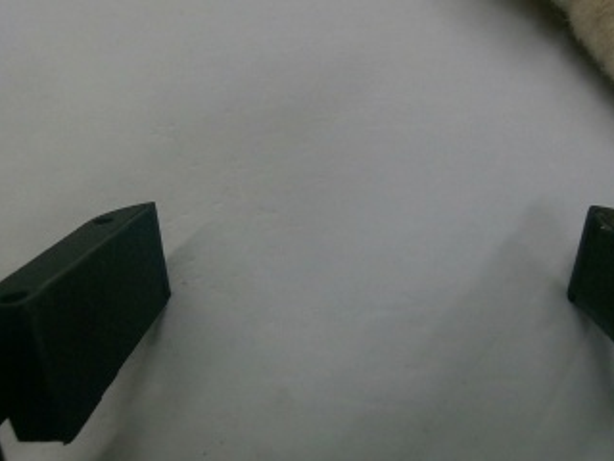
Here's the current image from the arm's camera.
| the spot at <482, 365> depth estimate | 0.089 meters |
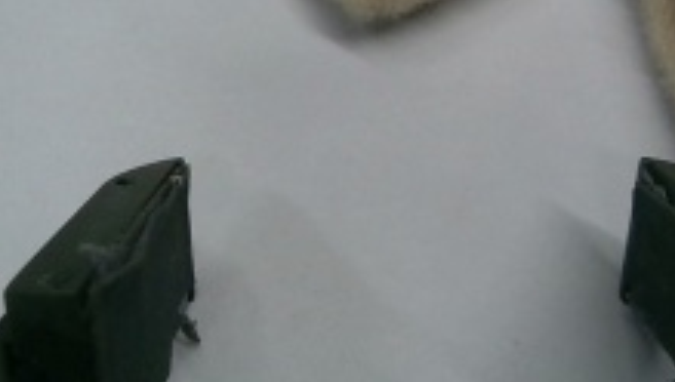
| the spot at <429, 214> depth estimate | 0.114 meters |
